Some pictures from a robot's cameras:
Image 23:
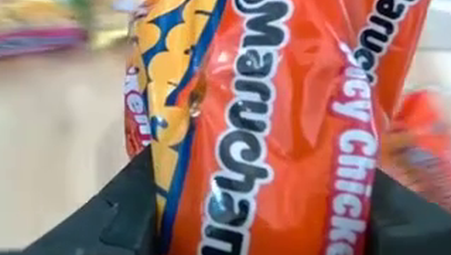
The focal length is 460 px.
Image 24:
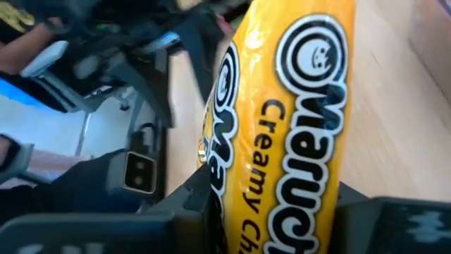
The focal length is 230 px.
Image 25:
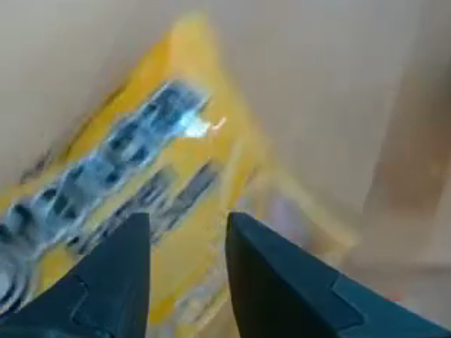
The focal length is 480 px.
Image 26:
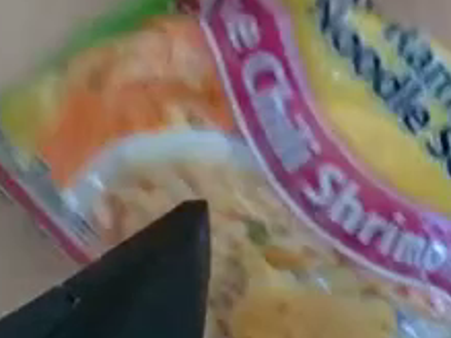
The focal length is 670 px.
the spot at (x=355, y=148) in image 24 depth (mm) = 186
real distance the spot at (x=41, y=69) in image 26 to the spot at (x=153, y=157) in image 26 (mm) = 54
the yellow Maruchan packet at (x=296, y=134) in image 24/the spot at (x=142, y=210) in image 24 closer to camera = yellow Maruchan packet at (x=296, y=134) in image 24
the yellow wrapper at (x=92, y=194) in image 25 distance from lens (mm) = 133
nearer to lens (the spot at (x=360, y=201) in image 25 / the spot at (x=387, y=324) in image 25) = spot at (x=387, y=324) in image 25
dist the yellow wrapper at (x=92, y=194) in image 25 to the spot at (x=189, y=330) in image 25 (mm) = 52
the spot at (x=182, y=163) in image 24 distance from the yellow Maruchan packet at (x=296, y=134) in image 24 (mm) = 236
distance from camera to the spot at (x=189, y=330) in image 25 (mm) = 147
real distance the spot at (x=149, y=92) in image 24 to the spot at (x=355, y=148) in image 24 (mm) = 184
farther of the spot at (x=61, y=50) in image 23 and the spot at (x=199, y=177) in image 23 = spot at (x=61, y=50) in image 23
